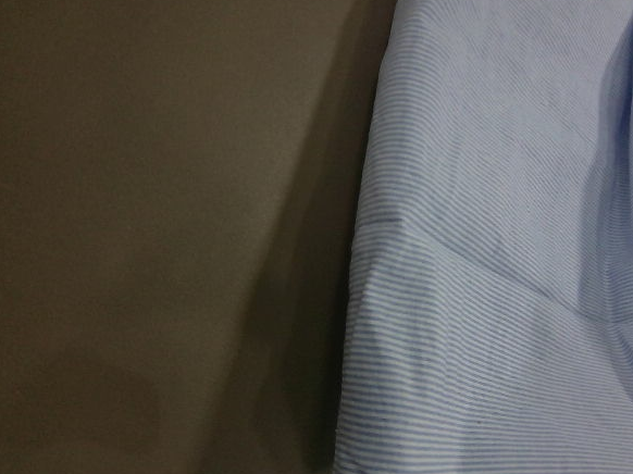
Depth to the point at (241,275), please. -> The depth is 18.6 cm.
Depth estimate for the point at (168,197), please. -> I'd say 17.0 cm.
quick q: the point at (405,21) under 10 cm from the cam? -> Nope.
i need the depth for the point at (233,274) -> Estimated at 18.4 cm.
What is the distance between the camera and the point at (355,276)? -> 19.9 cm, roughly.
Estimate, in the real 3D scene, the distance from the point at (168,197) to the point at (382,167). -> Around 8.7 cm.
